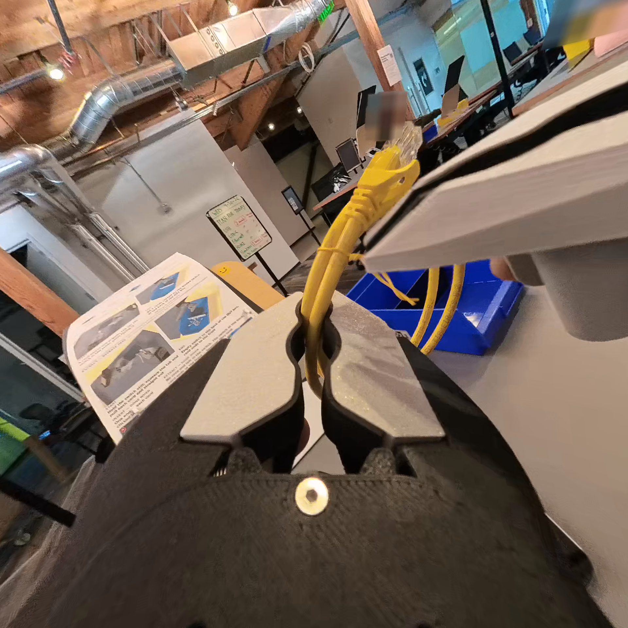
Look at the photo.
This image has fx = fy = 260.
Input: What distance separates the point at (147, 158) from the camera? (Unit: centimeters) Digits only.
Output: 395.7
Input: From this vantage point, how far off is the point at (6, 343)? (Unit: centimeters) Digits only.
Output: 289.6
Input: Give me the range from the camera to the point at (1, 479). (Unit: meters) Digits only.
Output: 1.237
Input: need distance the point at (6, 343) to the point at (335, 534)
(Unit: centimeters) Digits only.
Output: 443.8
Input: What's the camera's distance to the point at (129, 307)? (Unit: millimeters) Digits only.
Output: 521
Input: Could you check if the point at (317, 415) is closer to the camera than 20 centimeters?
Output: Nope
